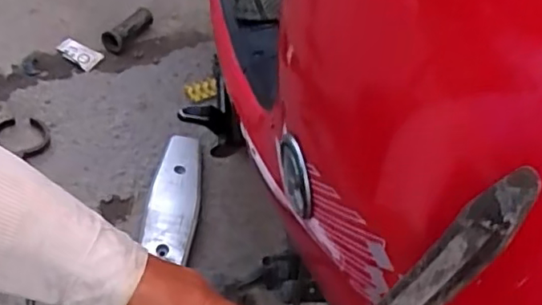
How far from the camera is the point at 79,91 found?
3.292ft

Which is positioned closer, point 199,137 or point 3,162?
point 3,162

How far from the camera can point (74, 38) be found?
107.5 cm

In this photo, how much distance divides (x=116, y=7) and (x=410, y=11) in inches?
31.87

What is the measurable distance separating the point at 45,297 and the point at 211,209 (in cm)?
58.6

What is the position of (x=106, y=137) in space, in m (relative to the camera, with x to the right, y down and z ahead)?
(-0.274, -0.025, 0.954)

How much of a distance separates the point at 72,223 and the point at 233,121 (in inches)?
15.89

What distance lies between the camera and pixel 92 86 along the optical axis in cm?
102.2

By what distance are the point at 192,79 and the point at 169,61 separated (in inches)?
2.09

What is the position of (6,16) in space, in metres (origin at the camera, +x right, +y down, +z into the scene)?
(-0.504, -0.260, 1.080)

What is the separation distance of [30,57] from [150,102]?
0.24 metres

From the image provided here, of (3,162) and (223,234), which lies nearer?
(3,162)

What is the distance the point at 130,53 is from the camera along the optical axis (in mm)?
1086

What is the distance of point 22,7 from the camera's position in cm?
110.6

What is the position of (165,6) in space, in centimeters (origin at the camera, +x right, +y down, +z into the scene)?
(-21.7, -29.6, 120.5)

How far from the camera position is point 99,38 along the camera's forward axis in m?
1.07

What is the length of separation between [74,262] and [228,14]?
0.41 m

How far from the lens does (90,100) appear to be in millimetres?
995

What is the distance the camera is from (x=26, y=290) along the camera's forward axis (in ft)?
1.08

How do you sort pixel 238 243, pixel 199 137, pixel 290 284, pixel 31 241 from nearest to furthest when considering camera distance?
pixel 31 241 < pixel 290 284 < pixel 238 243 < pixel 199 137

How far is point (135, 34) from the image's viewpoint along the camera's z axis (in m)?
1.10

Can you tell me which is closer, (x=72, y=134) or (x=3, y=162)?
(x=3, y=162)

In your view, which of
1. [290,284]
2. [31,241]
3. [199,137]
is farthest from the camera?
[199,137]
